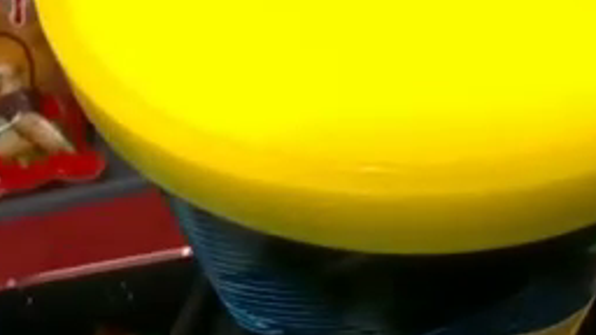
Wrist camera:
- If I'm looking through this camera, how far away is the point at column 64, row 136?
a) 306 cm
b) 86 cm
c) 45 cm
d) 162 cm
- c)
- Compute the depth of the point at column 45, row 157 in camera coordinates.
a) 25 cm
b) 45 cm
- b)
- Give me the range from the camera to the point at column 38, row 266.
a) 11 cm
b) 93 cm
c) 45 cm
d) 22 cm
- c)
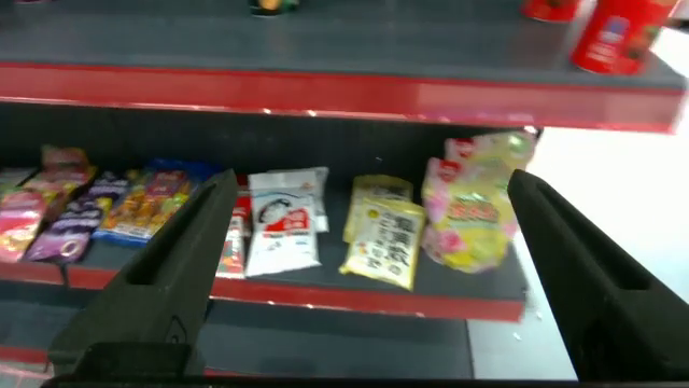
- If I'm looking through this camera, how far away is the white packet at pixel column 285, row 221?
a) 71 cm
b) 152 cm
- a)
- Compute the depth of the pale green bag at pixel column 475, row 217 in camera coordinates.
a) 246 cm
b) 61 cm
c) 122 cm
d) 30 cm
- b)
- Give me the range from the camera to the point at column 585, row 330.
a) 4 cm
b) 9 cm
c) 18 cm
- b)
